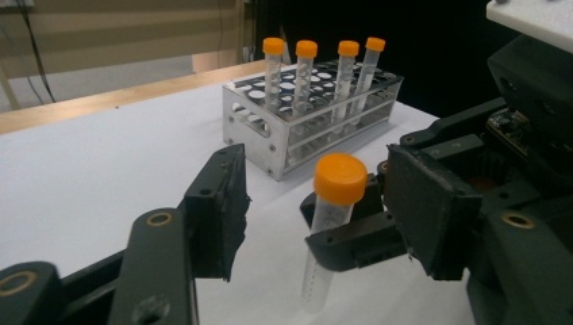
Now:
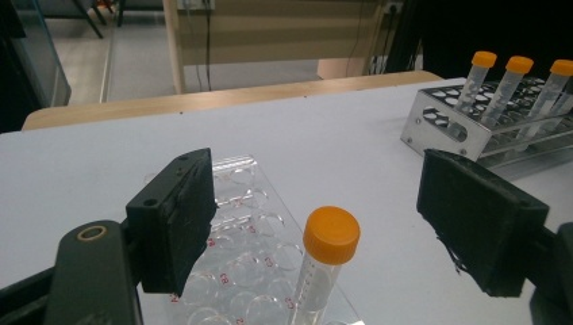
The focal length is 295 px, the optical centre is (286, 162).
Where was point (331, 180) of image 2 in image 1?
[124, 213]
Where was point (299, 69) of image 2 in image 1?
[172, 68]
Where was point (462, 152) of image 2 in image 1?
[272, 148]
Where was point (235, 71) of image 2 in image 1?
[95, 77]
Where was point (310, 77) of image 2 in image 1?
[181, 73]
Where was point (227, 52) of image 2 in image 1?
[68, 57]
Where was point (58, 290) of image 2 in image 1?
on the gripper
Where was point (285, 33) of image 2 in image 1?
[139, 30]
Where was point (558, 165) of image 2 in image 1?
[375, 140]
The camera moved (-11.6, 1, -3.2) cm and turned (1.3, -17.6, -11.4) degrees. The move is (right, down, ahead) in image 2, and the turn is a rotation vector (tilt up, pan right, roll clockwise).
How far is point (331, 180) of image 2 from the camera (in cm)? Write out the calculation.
In image 1: (124, 213)
Lens distortion: small
Corrected for the turn = (124, 213) rotated by (-1.3, 17.6, 11.4) degrees = (220, 193)
Disparity in x = 220 - 331 = -111 px
Pixels from centre = 220 - 286 = -66 px
Depth = (focal length * move right - pixels from centre * move ahead) / disparity = (295 * (-11.6) - (-66) * (-3.2)) / (-111) = (-3422 - 211.2) / (-111) = -3633.2 / (-111) = 32.7 cm
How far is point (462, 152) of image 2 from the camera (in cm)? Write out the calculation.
In image 1: (272, 148)
Lens distortion: small
Corrected for the turn = (272, 148) rotated by (-1.3, 17.6, 11.4) degrees = (366, 161)
Disparity in x = 366 - 462 = -96 px
Pixels from centre = 366 - 286 = 80 px
Depth = (focal length * move right - pixels from centre * move ahead) / disparity = (295 * (-11.6) - 80 * (-3.2)) / (-96) = (-3422 - (-256)) / (-96) = -3166 / (-96) = 33.0 cm
